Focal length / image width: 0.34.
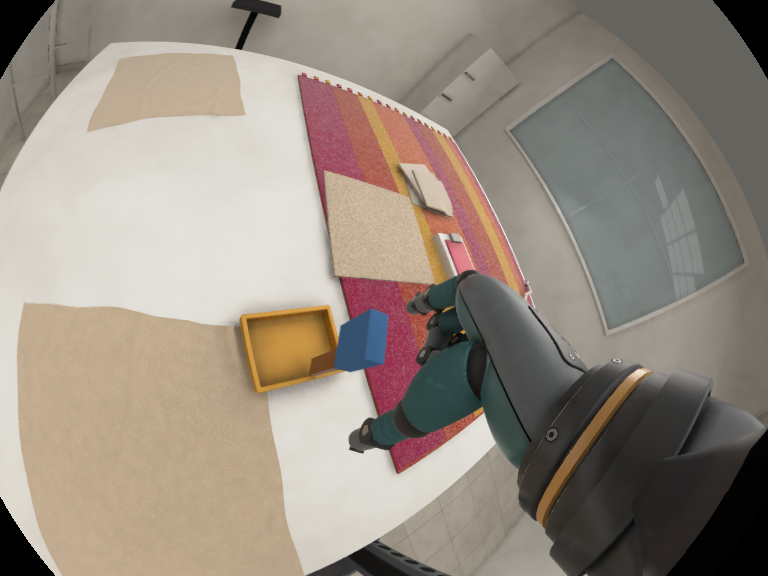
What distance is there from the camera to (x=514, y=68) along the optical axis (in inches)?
80.51

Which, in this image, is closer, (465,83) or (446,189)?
(446,189)

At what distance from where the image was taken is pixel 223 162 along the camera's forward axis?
463 mm

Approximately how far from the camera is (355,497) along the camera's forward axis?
371 millimetres

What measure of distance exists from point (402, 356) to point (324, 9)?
2.626 m

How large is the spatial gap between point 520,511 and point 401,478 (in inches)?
94.62

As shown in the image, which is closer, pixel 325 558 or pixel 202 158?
pixel 325 558

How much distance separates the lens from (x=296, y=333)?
0.435 meters

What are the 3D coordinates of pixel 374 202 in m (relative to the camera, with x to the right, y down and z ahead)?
(-0.026, -0.230, 0.683)

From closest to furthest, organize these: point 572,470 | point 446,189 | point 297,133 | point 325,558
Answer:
point 572,470
point 325,558
point 297,133
point 446,189

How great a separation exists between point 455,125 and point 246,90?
2.761m

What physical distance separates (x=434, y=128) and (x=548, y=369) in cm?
159.7

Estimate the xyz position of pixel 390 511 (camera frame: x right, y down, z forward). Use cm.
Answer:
(1.3, 44.3, 39.0)

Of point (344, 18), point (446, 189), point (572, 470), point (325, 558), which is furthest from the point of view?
point (344, 18)

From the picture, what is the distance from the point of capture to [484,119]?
2.501m

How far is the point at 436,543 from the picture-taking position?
42.33 inches

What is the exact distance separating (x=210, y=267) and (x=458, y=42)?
10.160 ft

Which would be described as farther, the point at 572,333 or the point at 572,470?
the point at 572,333

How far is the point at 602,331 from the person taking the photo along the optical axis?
1.781m

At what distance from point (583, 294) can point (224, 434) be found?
2.631 meters

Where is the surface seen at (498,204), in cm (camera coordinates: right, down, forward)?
(122.7, -89.5, 254.4)

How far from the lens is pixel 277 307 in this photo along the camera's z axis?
1.437 feet

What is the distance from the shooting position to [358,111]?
2.837ft
